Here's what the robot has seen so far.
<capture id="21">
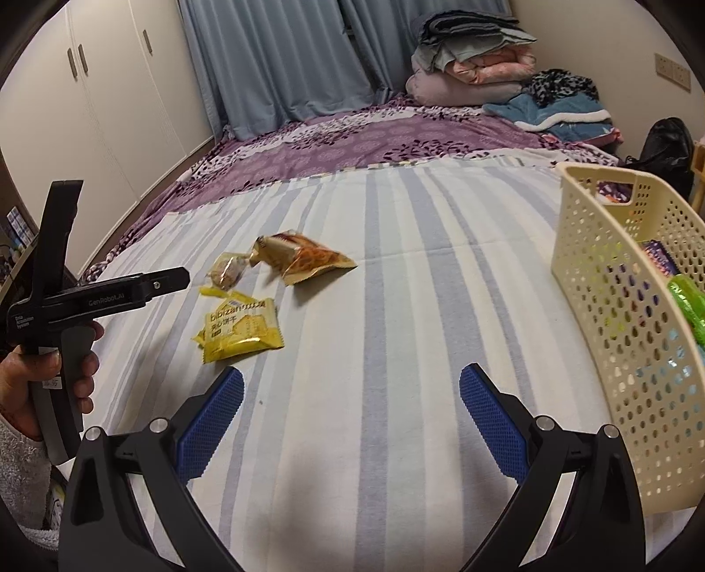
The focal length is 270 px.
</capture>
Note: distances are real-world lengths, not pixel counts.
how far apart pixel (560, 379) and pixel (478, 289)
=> roughly 108 mm
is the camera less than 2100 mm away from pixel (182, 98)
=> yes
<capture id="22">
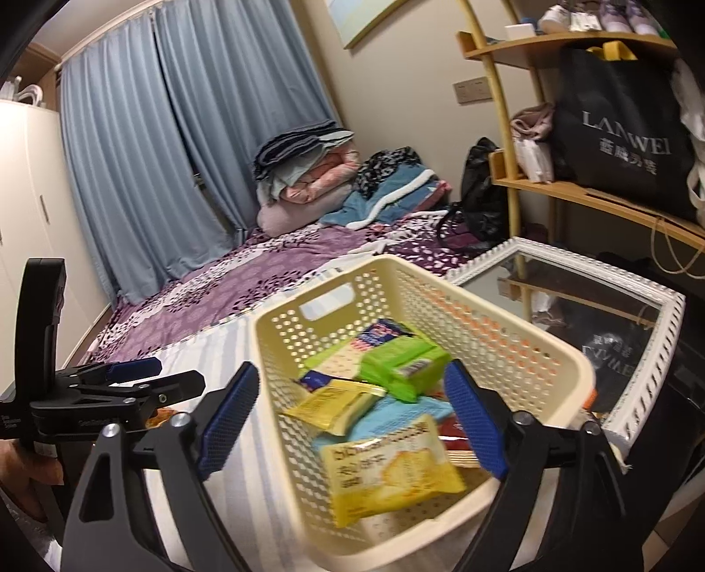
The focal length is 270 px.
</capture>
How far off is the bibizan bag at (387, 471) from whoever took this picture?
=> roughly 127 mm
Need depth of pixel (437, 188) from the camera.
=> roughly 1090 mm
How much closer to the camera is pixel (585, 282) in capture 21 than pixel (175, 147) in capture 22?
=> 992 mm
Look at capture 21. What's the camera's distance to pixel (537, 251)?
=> roughly 234 mm
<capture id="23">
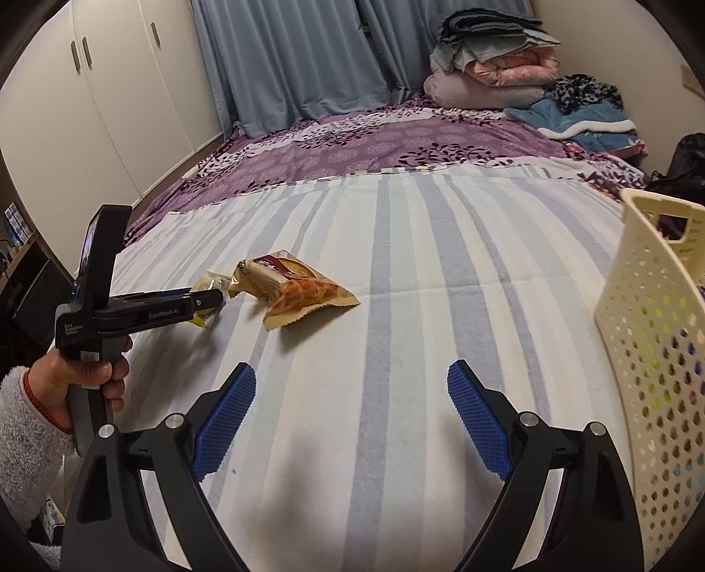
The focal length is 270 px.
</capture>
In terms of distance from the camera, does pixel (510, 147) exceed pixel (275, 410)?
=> yes
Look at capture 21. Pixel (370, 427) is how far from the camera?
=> roughly 164 mm
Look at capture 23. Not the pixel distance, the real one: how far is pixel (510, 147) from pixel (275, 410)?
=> roughly 845 mm
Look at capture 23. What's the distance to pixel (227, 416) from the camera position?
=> roughly 82 mm
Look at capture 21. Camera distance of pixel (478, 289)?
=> roughly 222 mm
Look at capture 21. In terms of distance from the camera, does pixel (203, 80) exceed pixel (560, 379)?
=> yes
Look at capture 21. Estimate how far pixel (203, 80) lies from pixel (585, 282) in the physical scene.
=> roughly 1780 mm
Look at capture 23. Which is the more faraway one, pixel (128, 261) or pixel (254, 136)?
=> pixel (254, 136)
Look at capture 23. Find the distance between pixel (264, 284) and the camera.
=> roughly 212 mm
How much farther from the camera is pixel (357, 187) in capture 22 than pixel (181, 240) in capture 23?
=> 797 mm
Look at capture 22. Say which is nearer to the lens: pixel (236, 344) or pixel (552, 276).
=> pixel (552, 276)
